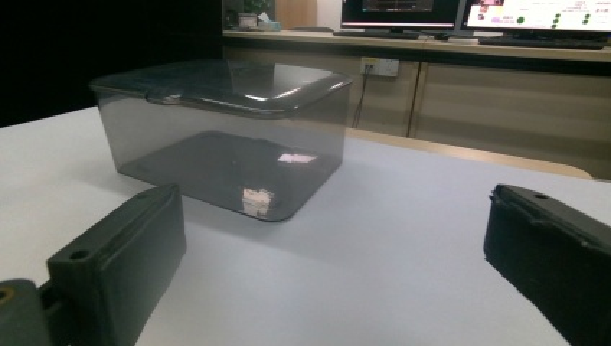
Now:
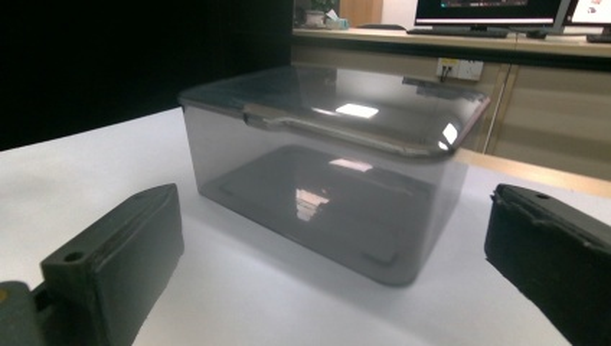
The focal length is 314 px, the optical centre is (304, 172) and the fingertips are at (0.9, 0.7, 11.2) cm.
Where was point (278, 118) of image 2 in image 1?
[172, 95]
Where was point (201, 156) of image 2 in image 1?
[117, 139]
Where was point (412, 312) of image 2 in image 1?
[286, 236]
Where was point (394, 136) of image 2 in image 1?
[255, 101]
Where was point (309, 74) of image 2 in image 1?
[212, 64]
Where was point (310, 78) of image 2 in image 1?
[211, 67]
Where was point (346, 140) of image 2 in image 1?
[221, 107]
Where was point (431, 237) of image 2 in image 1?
[306, 186]
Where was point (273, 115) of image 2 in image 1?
[168, 93]
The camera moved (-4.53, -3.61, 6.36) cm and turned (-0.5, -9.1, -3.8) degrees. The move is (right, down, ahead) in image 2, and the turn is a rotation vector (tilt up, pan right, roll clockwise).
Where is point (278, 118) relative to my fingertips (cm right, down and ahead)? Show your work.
Same point in image 1: (172, 95)
Lens distortion: small
With the camera's turn undone = (172, 95) rotated by (0.5, 9.1, 3.8) degrees = (232, 89)
Disparity in x = 232 - 278 = -46 px
Pixels from centre = 232 - 304 = -72 px
Depth = (focal length · move right - pixels from centre · move ahead) / disparity = (314 · (-4.53) - (-72) · 6.36) / (-46) = (-1422.42 - (-457.92)) / (-46) = -964.5 / (-46) = 21.0 cm
Right of the camera = (x - centre x) · depth / focal length = (278 - 304) · 21.0 / 314 = -1.7 cm
Down from the camera = (y - centre y) · depth / focal length = (118 - 172) · 21.0 / 314 = -3.6 cm
From the fingertips = (right, down, depth) - fingertips = (-1.7, -3.6, 21.0) - (0.9, 0.7, 11.2) = (-2.6, -4.3, 9.8) cm
Would closing now pinch that exact spot? no
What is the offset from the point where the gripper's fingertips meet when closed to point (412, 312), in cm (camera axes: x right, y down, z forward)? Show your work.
Same point in image 1: (286, 236)
Lens distortion: small
With the camera's turn undone = (286, 236) rotated by (0.5, 9.1, 3.8) degrees = (332, 234)
Disparity in x = 332 - 412 = -80 px
Pixels from centre = 332 - 304 = 28 px
Depth = (focal length · move right - pixels from centre · move ahead) / disparity = (314 · (-4.53) - 28 · 6.36) / (-80) = (-1422.42 - 178.08) / (-80) = -1600.5 / (-80) = 20.0 cm
Right of the camera = (x - centre x) · depth / focal length = (412 - 304) · 20.0 / 314 = 6.9 cm
Down from the camera = (y - centre y) · depth / focal length = (312 - 172) · 20.0 / 314 = 8.9 cm
From the fingertips = (right, down, depth) - fingertips = (6.9, 8.9, 20.0) - (0.9, 0.7, 11.2) = (6.0, 8.2, 8.8) cm
Would closing now pinch that exact spot? no
